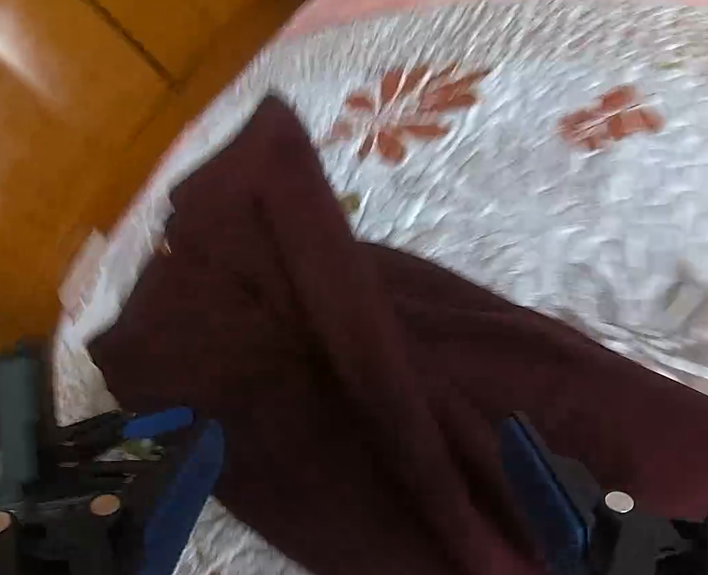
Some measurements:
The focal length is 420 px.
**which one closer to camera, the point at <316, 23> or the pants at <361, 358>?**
the pants at <361, 358>

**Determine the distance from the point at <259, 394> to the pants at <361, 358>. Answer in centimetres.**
8.2 cm

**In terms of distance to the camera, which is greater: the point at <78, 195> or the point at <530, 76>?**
the point at <78, 195>

